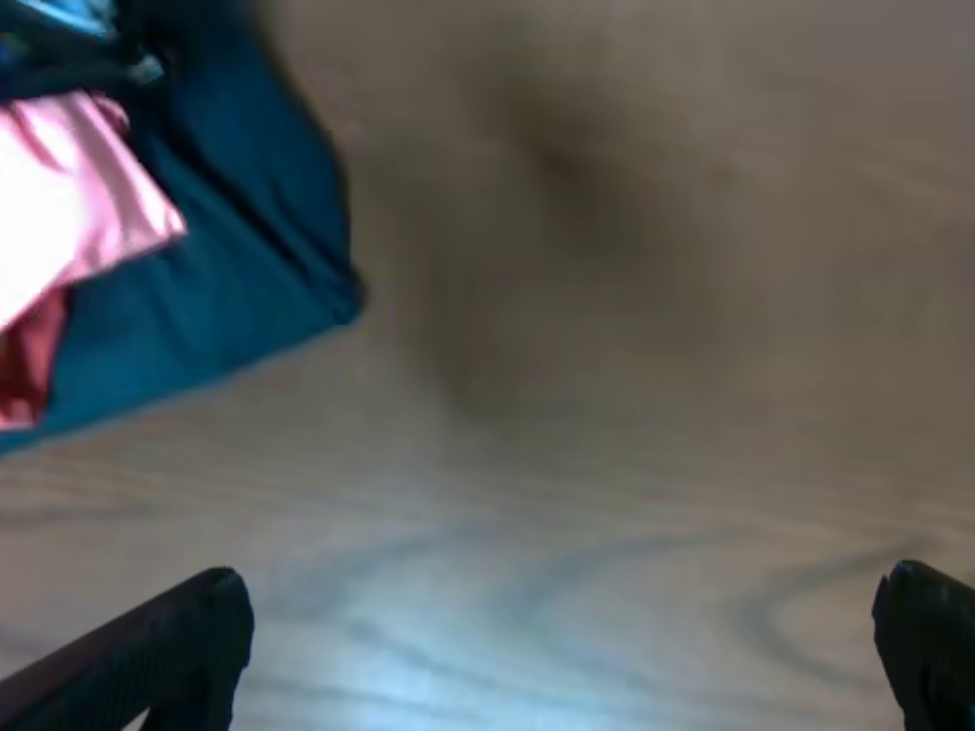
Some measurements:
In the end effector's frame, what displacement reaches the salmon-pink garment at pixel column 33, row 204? About 166 mm to the left, 28 mm up and 135 mm forward.
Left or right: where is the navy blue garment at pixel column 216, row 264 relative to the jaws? Should be left.
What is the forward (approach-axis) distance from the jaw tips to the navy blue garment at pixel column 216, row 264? 180 mm along the approach axis.
